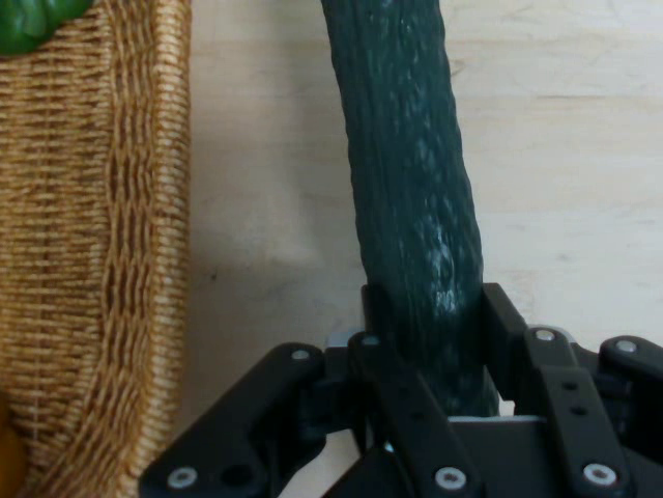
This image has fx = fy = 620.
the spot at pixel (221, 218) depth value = 26.1 centimeters
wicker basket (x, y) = (94, 260)
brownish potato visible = false
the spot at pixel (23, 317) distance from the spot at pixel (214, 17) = 14.7 centimeters
